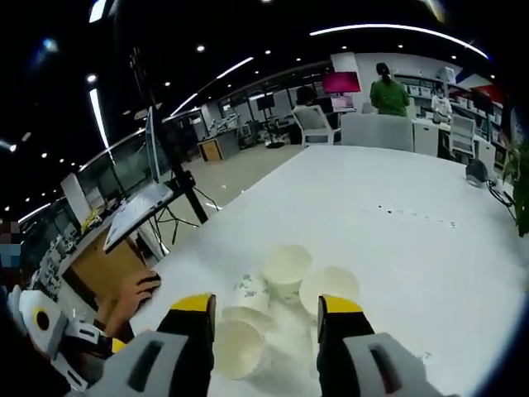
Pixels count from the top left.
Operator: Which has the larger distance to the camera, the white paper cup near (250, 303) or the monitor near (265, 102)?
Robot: the monitor
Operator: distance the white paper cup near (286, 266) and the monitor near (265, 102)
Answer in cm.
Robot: 393.3 centimeters
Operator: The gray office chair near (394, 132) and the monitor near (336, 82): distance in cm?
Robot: 195.1 centimeters
